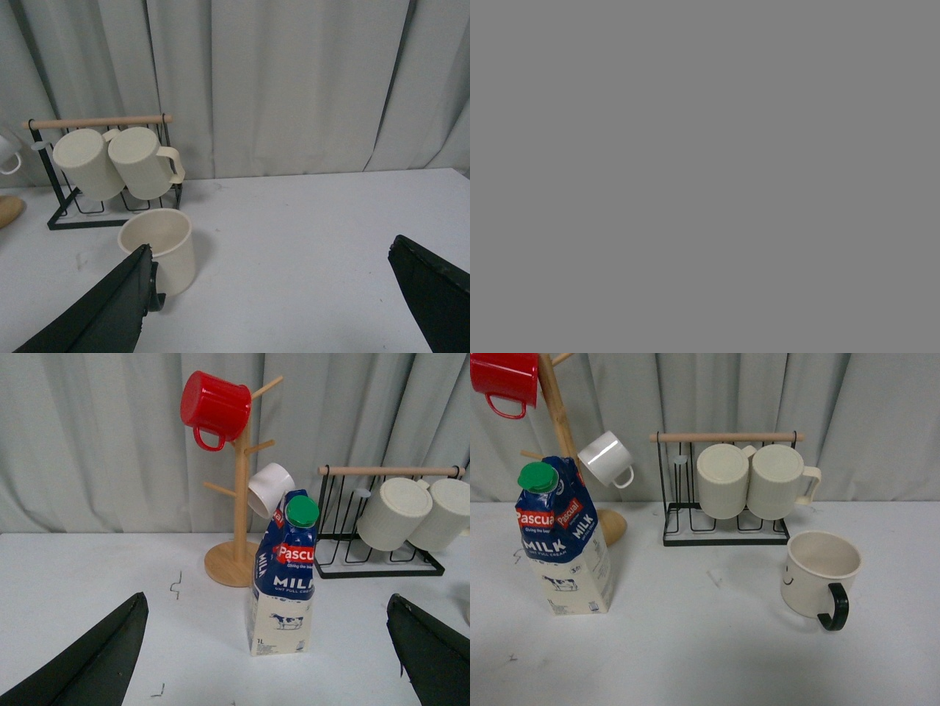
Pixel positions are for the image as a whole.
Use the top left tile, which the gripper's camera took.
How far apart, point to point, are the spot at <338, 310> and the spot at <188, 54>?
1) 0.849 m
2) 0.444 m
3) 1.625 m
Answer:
2)
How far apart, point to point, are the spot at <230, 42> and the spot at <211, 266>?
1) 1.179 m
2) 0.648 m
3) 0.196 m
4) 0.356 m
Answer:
4)
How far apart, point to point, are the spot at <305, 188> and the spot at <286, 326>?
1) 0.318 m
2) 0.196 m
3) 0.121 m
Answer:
1)
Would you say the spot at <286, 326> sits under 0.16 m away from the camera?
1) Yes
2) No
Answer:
2)
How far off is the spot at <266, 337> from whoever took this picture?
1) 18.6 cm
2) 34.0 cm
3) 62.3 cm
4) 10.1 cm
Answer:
2)
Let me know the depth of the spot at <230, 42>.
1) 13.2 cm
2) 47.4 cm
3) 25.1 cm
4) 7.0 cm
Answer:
2)
